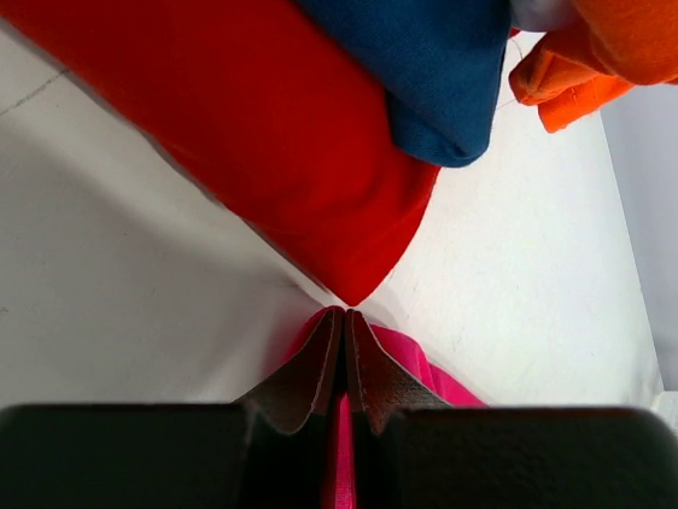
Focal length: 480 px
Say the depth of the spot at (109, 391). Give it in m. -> 0.120 m
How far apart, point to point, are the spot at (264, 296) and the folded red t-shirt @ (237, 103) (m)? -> 0.067 m
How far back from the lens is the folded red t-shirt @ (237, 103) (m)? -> 0.105 m
